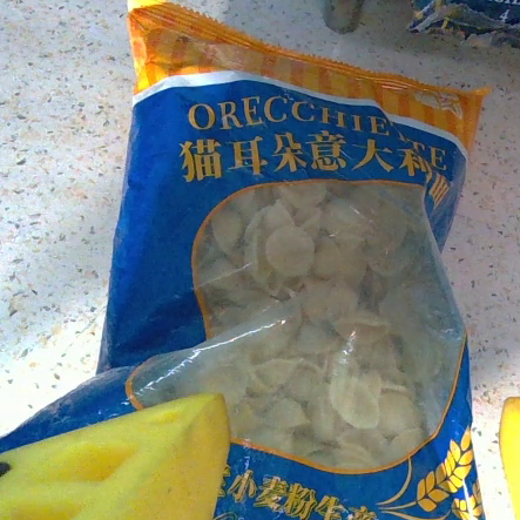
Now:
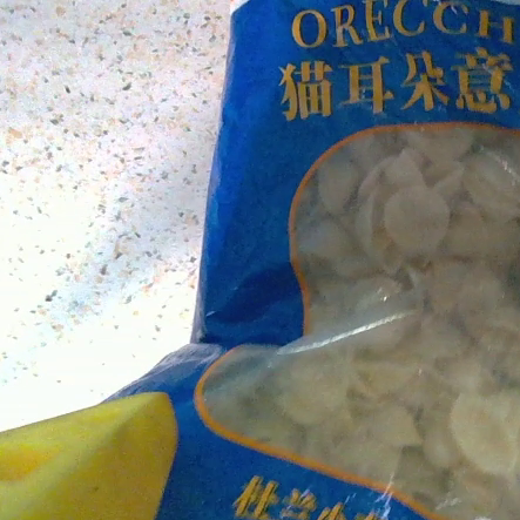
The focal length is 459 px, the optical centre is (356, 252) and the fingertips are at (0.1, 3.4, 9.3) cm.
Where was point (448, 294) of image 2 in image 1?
[318, 305]
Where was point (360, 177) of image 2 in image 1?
[246, 223]
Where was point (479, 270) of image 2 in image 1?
[339, 285]
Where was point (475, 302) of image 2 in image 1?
[339, 308]
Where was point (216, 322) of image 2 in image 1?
[126, 352]
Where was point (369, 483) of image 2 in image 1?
[272, 449]
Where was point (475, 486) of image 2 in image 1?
[352, 442]
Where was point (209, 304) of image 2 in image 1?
[118, 337]
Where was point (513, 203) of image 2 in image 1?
[358, 234]
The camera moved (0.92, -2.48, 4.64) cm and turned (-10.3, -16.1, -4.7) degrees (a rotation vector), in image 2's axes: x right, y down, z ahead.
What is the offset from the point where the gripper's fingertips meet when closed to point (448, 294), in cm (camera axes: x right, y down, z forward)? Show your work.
Same point in image 1: (318, 305)
Lens distortion: small
Without the rotation = (318, 305) rotated by (10.3, 16.1, 4.7) degrees = (448, 224)
Parallax in y = 224 - 294 = -70 px
Pixels from centre = 224 - 252 = -28 px
Depth = (focal length × move down - pixels from centre × move ahead) / parallax = (459 × (-2.48) - (-28) × 4.64) / (-70) = (-1138.32 - (-129.92)) / (-70) = -1008.4 / (-70) = 14.4 cm
Right of the camera = (x - centre x) × depth / focal length = (448 - 356) × 14.4 / 459 = 2.9 cm
Down from the camera = (y - centre y) × depth / focal length = (294 - 252) × 14.4 / 459 = 1.3 cm
Offset = (right, down, depth) - fingertips = (2.9, 1.3, 14.4) - (0.1, 3.4, 9.3) = (2.8, -2.1, 5.1) cm
Between the fingers? no
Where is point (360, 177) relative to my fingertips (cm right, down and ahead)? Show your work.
Same point in image 1: (246, 223)
Lens distortion: small
Without the rotation = (246, 223) rotated by (10.3, 16.1, 4.7) degrees = (382, 136)
Parallax in y = 136 - 177 = -41 px
Pixels from centre = 136 - 252 = -116 px
Depth = (focal length × move down - pixels from centre × move ahead) / parallax = (459 × (-2.48) - (-116) × 4.64) / (-41) = (-1138.32 - (-538.24)) / (-41) = -600.08 / (-41) = 14.6 cm
Right of the camera = (x - centre x) × depth / focal length = (360 - 356) × 14.6 / 459 = 0.1 cm
Down from the camera = (y - centre y) × depth / focal length = (177 - 252) × 14.6 / 459 = -2.4 cm
Offset = (right, down, depth) - fingertips = (0.1, -2.4, 14.6) - (0.1, 3.4, 9.3) = (0.0, -5.8, 5.3) cm
Between the fingers? no
